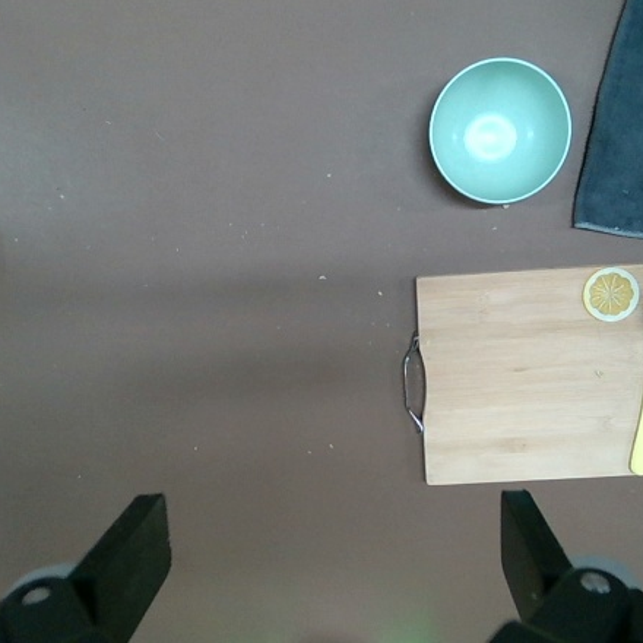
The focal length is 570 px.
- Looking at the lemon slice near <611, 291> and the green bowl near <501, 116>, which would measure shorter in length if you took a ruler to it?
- The lemon slice.
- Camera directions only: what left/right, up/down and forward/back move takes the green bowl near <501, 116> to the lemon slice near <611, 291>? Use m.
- Right by 0.122 meters, down by 0.177 meters and forward by 0.025 meters.
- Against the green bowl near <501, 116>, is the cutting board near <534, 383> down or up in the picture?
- Down.
